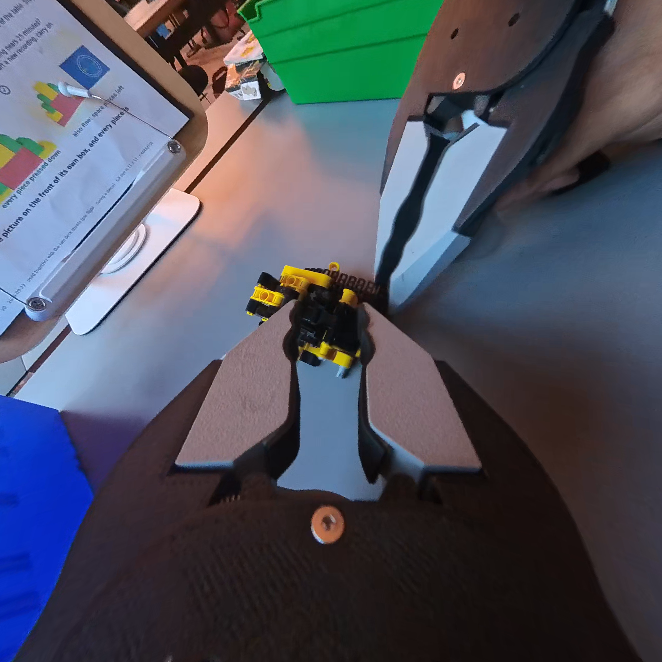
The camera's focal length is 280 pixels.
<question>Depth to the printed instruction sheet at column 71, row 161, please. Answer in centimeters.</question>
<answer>25.0 cm from the camera.</answer>
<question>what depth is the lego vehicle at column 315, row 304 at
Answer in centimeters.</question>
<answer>It's roughly 15.9 cm from the lens.</answer>
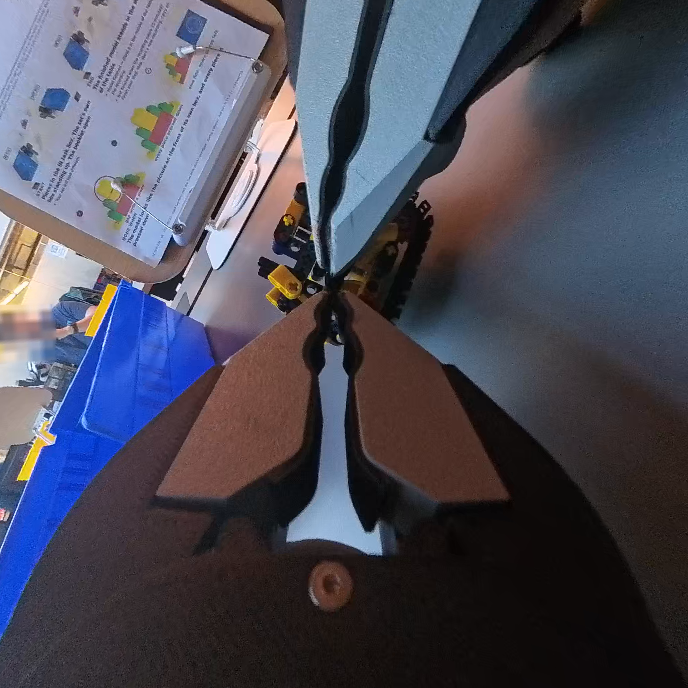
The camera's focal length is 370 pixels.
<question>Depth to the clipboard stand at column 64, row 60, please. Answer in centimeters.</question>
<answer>37.9 cm from the camera.</answer>
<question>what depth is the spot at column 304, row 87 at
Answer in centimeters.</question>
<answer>It's roughly 12.4 cm from the lens.</answer>
